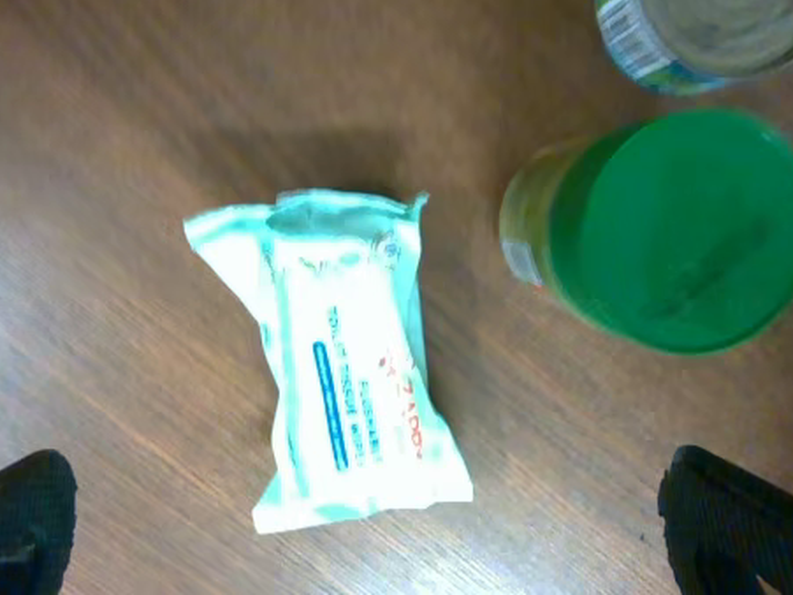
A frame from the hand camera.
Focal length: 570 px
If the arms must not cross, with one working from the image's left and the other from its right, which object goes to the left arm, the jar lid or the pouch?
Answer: The pouch.
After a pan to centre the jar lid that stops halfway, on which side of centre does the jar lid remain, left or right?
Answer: Right.
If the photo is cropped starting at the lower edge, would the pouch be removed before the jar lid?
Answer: Yes.
